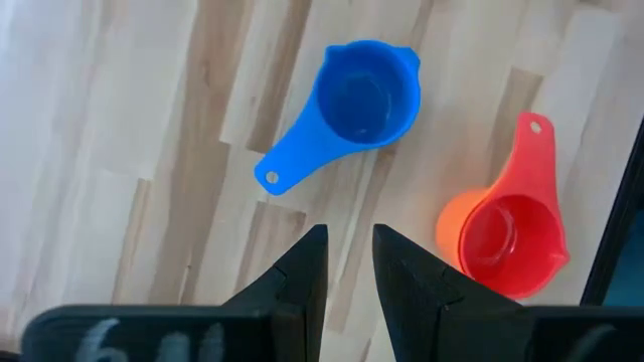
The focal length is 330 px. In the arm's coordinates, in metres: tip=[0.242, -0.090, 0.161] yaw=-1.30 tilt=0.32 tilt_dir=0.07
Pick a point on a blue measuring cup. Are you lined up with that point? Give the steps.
Blue measuring cup: at (358, 114)
Where the gripper would land: (323, 199)
Error right in the image ~ 0.029 m
Error up in the image ~ 0.073 m
Image right, in the arm's axes = (cos(yaw), sin(yaw)) = (cos(-1.30), sin(-1.30)) = (0.267, -0.964)
Image up, in the arm's axes = (-sin(yaw), cos(yaw)) = (0.964, 0.267)
Move = error right * image right + error up * image up = 0.029 * (0.267, -0.964) + 0.073 * (0.964, 0.267) = (0.078, -0.008) m
Goal = tip + move = (0.242, -0.090) + (0.078, -0.008) = (0.320, -0.098) m
Length of the move = sqrt(0.078**2 + (-0.008)**2) = 0.078 m
Lined up (within 0.02 m)? 0.078 >= 0.02, so no
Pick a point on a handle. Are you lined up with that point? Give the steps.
Handle: at (309, 146)
Where the gripper would land: (323, 199)
Error right in the image ~ -0.013 m
Error up in the image ~ 0.042 m
Image right, in the arm's axes = (cos(yaw), sin(yaw)) = (cos(-1.30), sin(-1.30)) = (0.267, -0.964)
Image up, in the arm's axes = (-sin(yaw), cos(yaw)) = (0.964, 0.267)
Move = error right * image right + error up * image up = -0.013 * (0.267, -0.964) + 0.042 * (0.964, 0.267) = (0.037, 0.024) m
Goal = tip + move = (0.242, -0.090) + (0.037, 0.024) = (0.279, -0.066) m
Length of the move = sqrt(0.037**2 + 0.024**2) = 0.044 m
Lined up (within 0.02 m)? 0.044 >= 0.02, so no
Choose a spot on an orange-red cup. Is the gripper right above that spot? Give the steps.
Orange-red cup: at (499, 227)
Where the gripper would land: (323, 199)
Error right in the image ~ 0.155 m
Error up in the image ~ -0.025 m
Image right, in the arm's axes = (cos(yaw), sin(yaw)) = (cos(-1.30), sin(-1.30)) = (0.267, -0.964)
Image up, in the arm's axes = (-sin(yaw), cos(yaw)) = (0.964, 0.267)
Move = error right * image right + error up * image up = 0.155 * (0.267, -0.964) + (-0.025) * (0.964, 0.267) = (0.017, -0.156) m
Goal = tip + move = (0.242, -0.090) + (0.017, -0.156) = (0.259, -0.246) m
Length of the move = sqrt(0.017**2 + (-0.156)**2) = 0.157 m
Lined up (within 0.02 m)? 0.157 >= 0.02, so no
